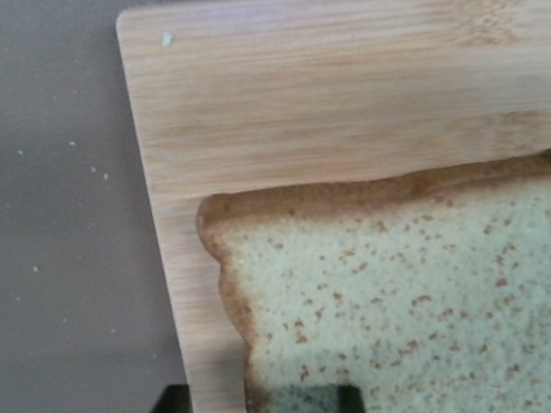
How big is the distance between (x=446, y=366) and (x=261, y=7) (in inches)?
4.58

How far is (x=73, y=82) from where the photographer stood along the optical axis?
15.3 cm

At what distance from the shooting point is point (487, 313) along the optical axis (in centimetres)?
14.3

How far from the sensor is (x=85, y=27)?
0.15 meters

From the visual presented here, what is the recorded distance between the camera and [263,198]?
0.14 m

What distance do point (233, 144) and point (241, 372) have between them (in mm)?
79

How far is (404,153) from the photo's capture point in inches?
5.76

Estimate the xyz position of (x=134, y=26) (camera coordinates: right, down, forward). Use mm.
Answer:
(-37, -47, 135)

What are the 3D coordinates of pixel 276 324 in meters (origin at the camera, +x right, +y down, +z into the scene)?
(0.000, 0.034, 0.144)

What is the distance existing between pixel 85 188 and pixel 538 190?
135mm

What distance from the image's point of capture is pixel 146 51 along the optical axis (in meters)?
0.14

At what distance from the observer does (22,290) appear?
0.17 m

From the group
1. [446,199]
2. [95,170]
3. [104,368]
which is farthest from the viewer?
[104,368]

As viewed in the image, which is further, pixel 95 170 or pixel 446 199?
pixel 95 170

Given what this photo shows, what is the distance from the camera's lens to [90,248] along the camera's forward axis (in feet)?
0.56

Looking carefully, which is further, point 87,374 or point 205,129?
point 87,374

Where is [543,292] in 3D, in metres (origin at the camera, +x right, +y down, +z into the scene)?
(0.078, 0.025, 0.141)

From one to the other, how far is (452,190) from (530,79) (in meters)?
0.04

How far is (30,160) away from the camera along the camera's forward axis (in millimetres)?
160

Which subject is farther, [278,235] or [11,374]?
[11,374]

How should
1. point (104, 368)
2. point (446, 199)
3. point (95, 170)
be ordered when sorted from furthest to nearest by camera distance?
point (104, 368) → point (95, 170) → point (446, 199)

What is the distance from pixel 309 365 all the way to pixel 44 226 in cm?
9.7

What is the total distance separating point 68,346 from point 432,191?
0.14 metres
